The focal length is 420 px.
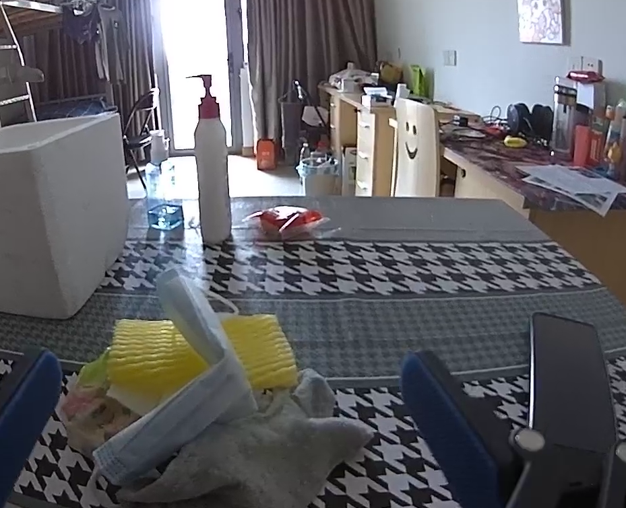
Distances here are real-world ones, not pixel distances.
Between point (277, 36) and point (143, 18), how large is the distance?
1.263m

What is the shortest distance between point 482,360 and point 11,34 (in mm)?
2428

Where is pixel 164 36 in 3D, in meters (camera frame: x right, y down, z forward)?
(-1.345, -2.100, 3.381)

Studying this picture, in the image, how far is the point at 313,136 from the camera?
127.40 inches

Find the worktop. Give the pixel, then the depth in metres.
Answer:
(398,274), 0.431 metres

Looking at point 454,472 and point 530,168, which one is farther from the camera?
point 530,168

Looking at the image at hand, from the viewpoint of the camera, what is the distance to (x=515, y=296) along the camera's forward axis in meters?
0.395

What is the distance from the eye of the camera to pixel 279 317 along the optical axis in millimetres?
354

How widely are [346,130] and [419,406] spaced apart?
8.989 feet

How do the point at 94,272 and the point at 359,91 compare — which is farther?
the point at 359,91

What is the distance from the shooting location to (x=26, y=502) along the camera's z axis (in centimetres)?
15.9

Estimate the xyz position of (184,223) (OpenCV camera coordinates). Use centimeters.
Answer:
(-17.1, -4.1, 53.4)

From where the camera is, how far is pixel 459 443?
0.261 ft

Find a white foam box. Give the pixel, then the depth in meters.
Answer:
[26, 214], 0.270 meters

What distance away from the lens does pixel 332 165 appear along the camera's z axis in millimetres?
2680

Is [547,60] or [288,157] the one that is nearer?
[547,60]

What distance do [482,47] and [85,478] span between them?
84.35 inches

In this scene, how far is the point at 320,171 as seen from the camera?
268.5 centimetres

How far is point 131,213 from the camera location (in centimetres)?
55.6
